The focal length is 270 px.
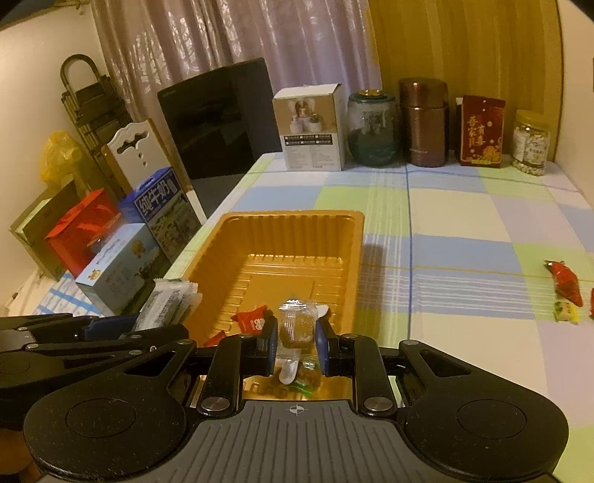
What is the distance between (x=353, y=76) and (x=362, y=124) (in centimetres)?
96.3

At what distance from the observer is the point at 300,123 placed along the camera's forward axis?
547 millimetres

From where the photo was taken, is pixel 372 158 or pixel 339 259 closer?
pixel 339 259

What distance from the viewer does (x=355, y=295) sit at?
10.42 inches

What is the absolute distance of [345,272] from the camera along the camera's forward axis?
0.358m

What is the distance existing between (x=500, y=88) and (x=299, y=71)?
3.782 ft

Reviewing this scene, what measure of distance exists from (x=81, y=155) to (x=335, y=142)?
1.732 m

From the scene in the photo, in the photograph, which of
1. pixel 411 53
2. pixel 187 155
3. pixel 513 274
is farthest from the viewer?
pixel 187 155

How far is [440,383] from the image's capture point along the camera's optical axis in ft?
0.198

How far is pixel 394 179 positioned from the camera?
540 millimetres

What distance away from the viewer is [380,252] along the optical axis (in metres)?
0.395

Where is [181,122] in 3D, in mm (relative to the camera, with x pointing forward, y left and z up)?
(829, 391, 468)

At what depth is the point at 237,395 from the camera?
6.1 centimetres

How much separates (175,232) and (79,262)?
1.540 ft

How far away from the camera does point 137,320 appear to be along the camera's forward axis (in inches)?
7.12

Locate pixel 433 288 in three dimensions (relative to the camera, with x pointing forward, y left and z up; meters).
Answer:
(0.323, -0.179, -0.041)

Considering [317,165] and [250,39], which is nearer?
[317,165]

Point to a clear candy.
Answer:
[295,327]
